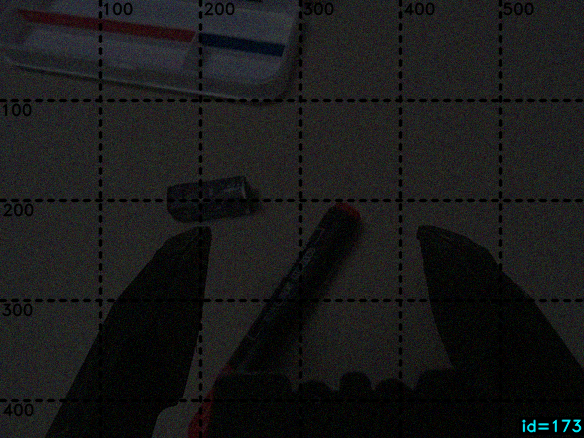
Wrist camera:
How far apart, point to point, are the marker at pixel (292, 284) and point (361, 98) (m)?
About 0.131 m
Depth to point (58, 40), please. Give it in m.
About 0.249 m
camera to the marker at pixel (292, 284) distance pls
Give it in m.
About 0.165 m
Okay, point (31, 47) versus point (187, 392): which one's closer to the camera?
Point (187, 392)
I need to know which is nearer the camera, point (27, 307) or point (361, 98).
Point (27, 307)
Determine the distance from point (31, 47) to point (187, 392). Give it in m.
About 0.234 m
